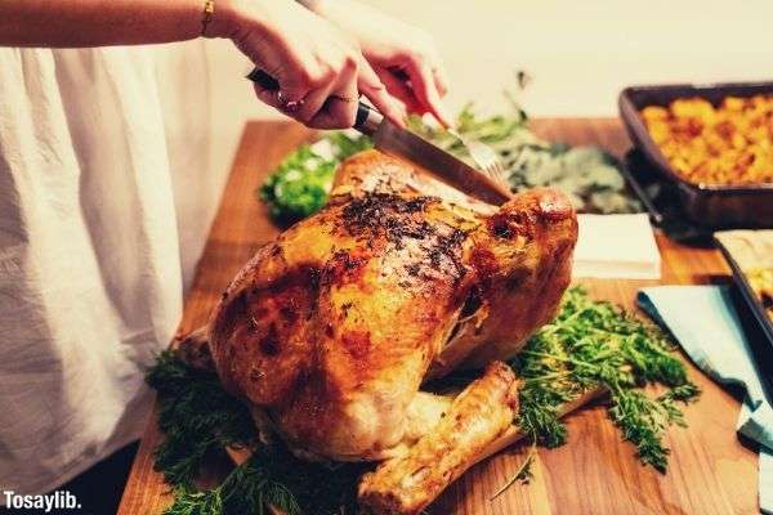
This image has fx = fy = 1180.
the black knife handle at pixel (363, 110) ↔ the carving knife at pixel (415, 151) distance = 75 mm
estimated depth of the black knife handle at pixel (363, 110) = 1130 mm
estimated depth of the carving knife = 1172 mm
d(the folded napkin at pixel (616, 247), point (531, 30)) = 721 mm
line length point (7, 243) to point (639, 224) = 726 mm
